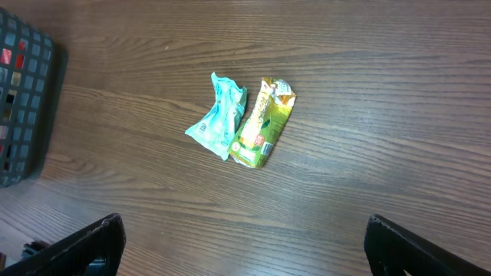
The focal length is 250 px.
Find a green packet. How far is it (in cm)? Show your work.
Position in the image: (258, 133)
Endpoints: (243, 164), (284, 80)
Apparent span = √((284 − 243)² + (164 − 80)²) = 93 px
Actual span ≈ 14.1 cm
Distance from the camera = focal length × actual span ÷ apparent span = 250 × 14.1 ÷ 93 = 37.9 cm
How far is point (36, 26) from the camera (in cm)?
65.2
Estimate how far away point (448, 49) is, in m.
0.34
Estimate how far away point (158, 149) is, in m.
0.48
